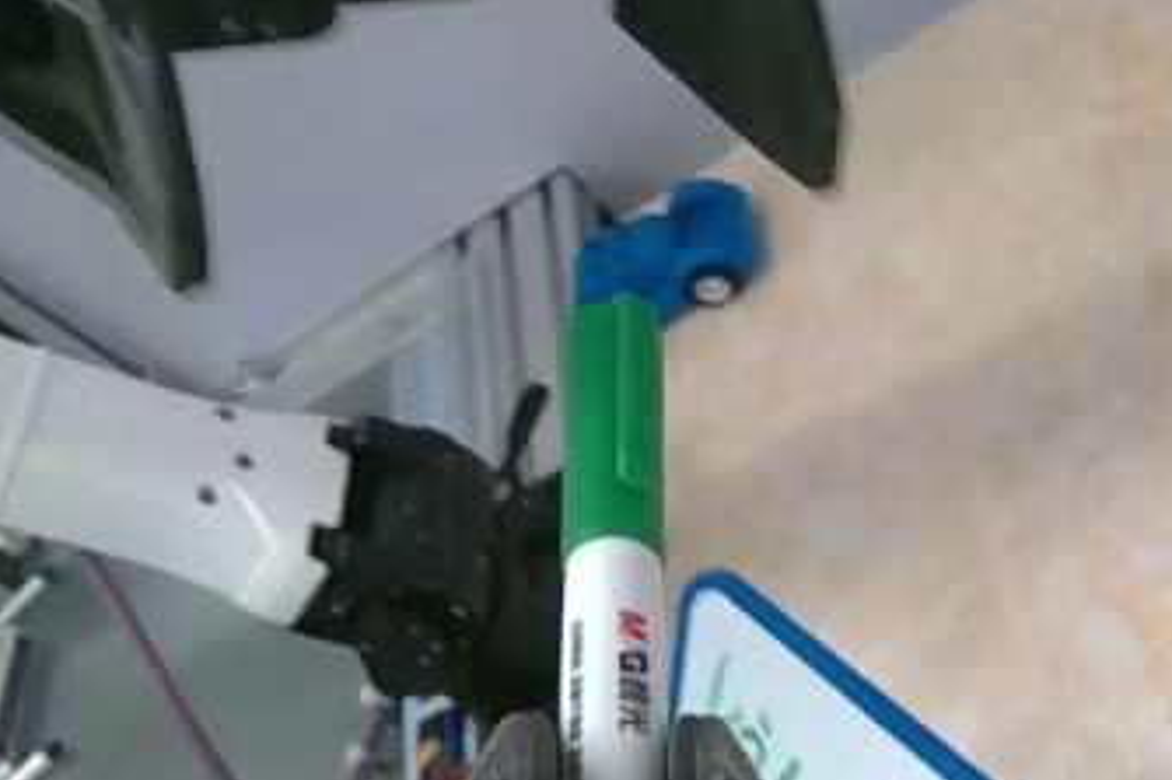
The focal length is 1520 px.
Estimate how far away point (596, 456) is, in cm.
16.3
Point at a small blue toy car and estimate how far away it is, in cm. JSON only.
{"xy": [673, 257], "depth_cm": 71.2}
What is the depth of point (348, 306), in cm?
89.0
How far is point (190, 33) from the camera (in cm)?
22.8
